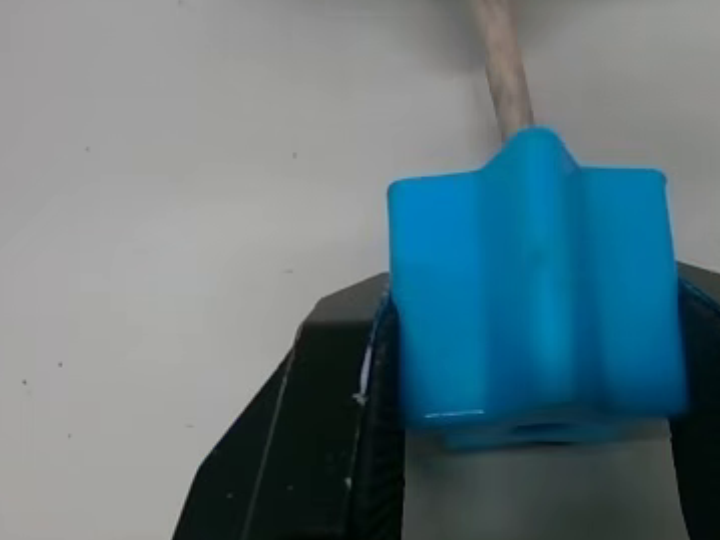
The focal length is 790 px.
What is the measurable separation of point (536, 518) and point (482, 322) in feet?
0.091

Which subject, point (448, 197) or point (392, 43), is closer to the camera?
point (448, 197)

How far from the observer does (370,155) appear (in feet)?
0.368

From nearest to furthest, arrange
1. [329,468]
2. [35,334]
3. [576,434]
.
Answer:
[329,468] < [576,434] < [35,334]

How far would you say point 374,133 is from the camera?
0.373 feet

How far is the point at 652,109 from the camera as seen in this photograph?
108 mm

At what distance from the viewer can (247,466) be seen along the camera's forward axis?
2.60 inches

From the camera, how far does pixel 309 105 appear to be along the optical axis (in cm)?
11.7

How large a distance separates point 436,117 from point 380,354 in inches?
1.99

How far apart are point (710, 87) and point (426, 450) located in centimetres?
6.6

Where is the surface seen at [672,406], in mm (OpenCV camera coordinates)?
(31, 14, 76)

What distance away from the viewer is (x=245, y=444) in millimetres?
68

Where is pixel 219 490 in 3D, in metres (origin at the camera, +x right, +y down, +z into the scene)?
(-0.011, 0.018, 0.065)

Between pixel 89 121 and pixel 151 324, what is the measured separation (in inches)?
1.40

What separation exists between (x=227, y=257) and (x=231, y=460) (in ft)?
0.152

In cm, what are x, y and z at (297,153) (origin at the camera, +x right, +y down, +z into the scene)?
(-0.9, -1.7, 11.4)

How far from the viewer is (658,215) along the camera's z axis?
81mm

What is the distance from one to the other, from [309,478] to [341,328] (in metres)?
0.017

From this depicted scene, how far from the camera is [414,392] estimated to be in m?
0.080

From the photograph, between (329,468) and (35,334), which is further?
(35,334)

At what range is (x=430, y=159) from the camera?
0.366 ft

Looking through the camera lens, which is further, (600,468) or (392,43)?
(392,43)

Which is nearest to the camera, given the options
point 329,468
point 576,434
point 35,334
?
point 329,468
